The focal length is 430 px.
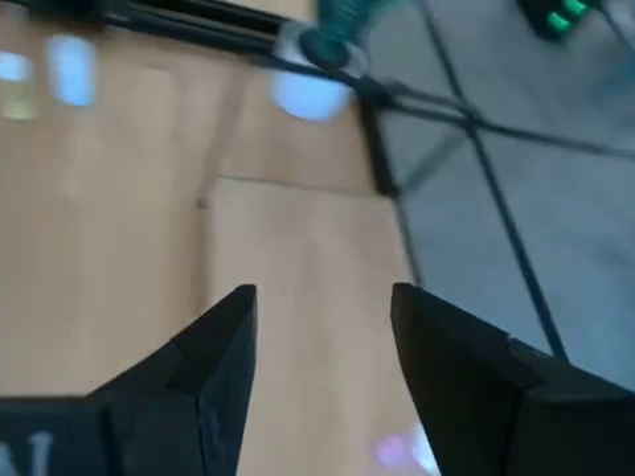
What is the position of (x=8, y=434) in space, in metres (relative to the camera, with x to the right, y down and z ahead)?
(-0.025, 0.016, 0.032)

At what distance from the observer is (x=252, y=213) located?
0.385m

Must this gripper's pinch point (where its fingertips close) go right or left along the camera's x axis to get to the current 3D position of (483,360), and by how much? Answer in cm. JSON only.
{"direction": "right", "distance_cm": 2.4}

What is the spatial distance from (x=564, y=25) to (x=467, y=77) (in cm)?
138.4

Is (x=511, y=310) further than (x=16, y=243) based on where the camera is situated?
Yes

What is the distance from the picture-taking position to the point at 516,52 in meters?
2.971

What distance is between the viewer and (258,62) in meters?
0.560

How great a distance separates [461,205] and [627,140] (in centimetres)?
169.1

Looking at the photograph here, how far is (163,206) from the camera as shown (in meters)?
0.405

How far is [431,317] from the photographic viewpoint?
3.36 inches

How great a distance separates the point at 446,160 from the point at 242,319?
82.60 inches

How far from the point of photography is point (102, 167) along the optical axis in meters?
0.399

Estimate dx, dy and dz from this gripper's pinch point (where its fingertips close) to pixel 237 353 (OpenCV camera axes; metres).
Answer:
(-0.017, 0.004, -0.031)

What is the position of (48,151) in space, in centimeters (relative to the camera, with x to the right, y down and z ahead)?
(-25.7, -8.3, 38.4)

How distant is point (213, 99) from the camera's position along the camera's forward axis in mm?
497

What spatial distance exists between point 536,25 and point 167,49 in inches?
147.29

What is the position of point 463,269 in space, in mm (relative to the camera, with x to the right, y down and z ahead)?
(582, 125, 1761)

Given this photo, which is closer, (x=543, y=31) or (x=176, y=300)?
(x=176, y=300)

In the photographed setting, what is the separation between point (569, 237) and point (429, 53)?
1273 millimetres

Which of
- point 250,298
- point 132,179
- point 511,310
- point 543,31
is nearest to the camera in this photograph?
point 250,298

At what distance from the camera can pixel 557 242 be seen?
82.19 inches

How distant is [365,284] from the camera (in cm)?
39.5

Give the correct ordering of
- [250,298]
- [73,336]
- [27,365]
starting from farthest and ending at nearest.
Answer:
[73,336]
[27,365]
[250,298]

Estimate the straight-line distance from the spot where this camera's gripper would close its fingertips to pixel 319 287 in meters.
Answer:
0.266

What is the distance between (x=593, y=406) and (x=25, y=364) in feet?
1.178

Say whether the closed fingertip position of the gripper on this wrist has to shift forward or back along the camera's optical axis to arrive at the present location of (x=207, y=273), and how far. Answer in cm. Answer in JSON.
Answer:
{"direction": "forward", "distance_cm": 23.5}

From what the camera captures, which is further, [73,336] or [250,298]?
[73,336]
